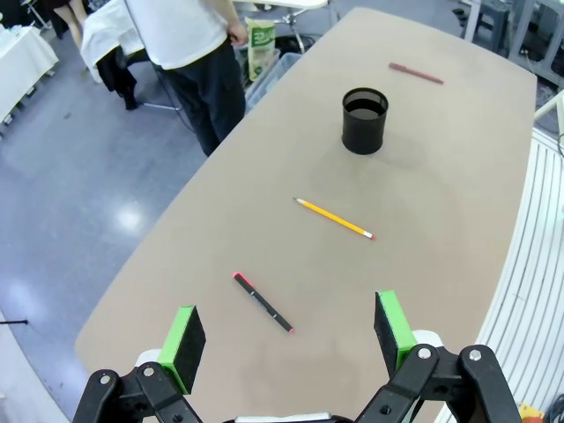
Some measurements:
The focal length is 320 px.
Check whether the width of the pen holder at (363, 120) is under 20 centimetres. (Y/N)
Y

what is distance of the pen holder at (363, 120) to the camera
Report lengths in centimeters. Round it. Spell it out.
fifty-two centimetres

